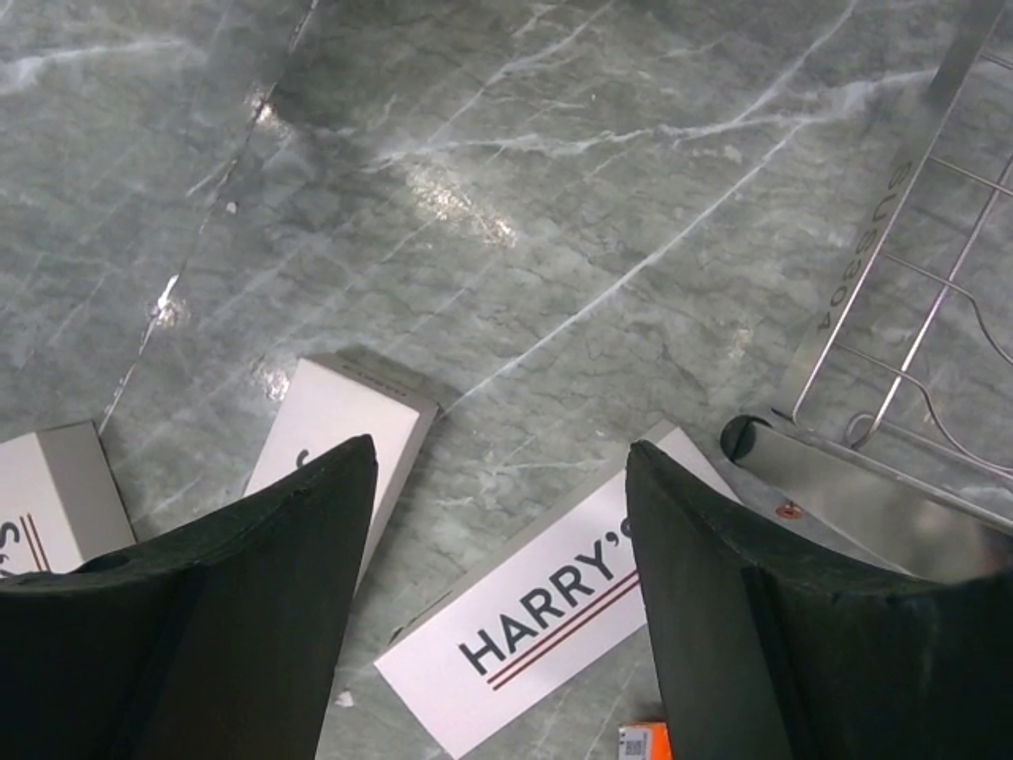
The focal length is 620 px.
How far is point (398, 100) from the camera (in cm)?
28.2
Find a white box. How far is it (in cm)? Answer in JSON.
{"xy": [532, 616], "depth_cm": 25.8}
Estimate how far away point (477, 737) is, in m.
0.263
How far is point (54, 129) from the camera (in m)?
0.297
